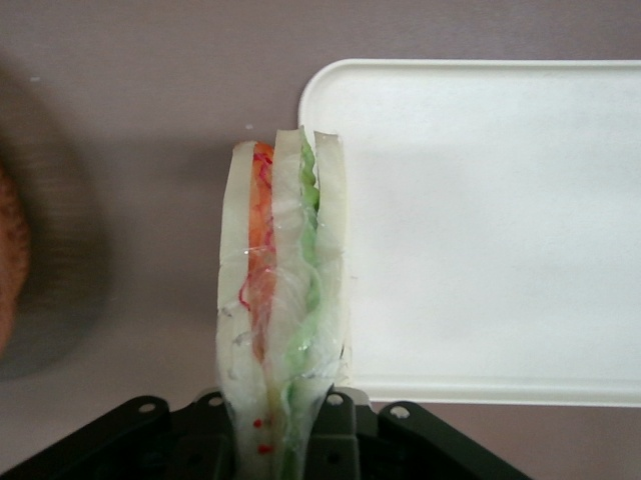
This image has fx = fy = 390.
How far is the spot at (129,346) from me, looking through this camera?
1. 1366 millimeters
2. 334 millimeters
3. 676 millimeters
2

How distant is the spot at (186,254) from the sandwich at (282,299)?
1. 382 millimeters
2. 203 millimeters
3. 719 millimeters
4. 1353 millimeters
2

In this picture, how far from the camera is the sandwich at (282,299)?
1. 454 millimeters
2. 239 millimeters
3. 125 millimeters
4. 66 millimeters
3

The spot at (186,254) — depth?
1. 305 millimeters
2. 494 millimeters
1

